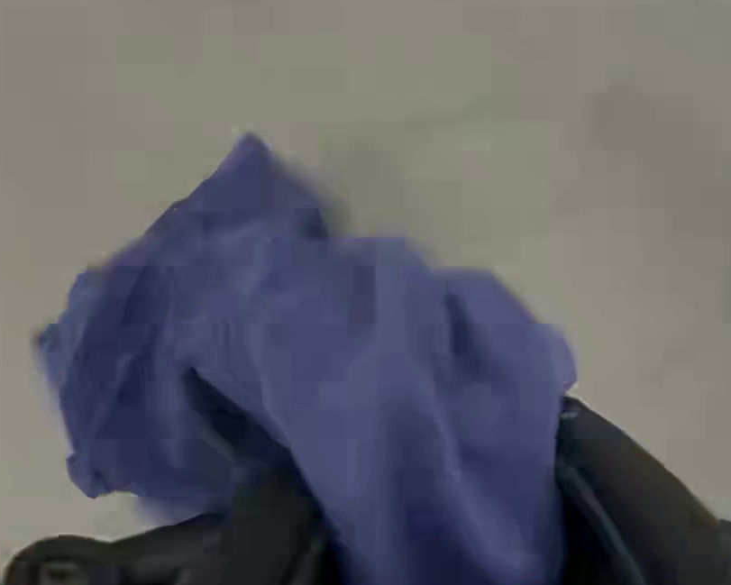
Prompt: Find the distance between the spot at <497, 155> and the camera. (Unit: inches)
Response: Approximately 12.5 inches.

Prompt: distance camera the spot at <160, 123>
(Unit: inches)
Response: That's 11.7 inches.

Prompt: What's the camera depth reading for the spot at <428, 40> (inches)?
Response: The spot at <428, 40> sits about 13.2 inches away.

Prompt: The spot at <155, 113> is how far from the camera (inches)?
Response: Approximately 11.8 inches.

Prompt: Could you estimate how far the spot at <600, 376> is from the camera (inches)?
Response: The camera is 11.2 inches from the spot at <600, 376>.

